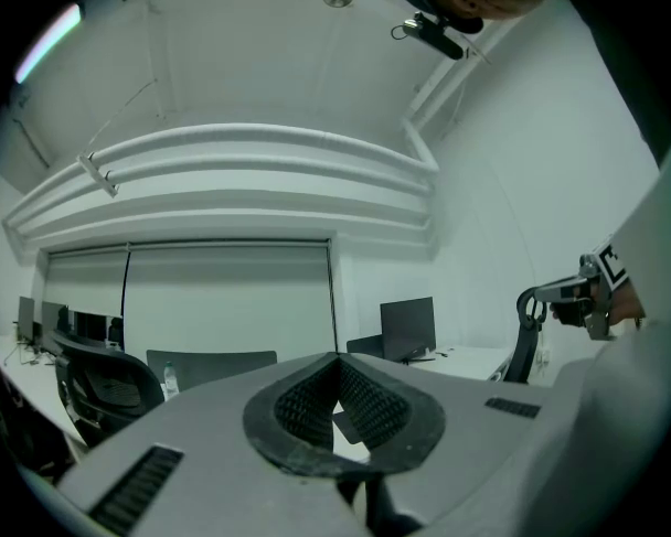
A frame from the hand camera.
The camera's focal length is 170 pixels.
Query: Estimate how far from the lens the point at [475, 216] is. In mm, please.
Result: 1143 millimetres
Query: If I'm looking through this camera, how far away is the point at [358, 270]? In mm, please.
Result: 1202 millimetres
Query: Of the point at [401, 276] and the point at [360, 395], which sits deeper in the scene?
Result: the point at [401, 276]
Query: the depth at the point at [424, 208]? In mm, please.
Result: 1492 millimetres
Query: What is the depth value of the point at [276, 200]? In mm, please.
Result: 1107 millimetres
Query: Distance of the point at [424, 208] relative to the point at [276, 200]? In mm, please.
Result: 1365 millimetres
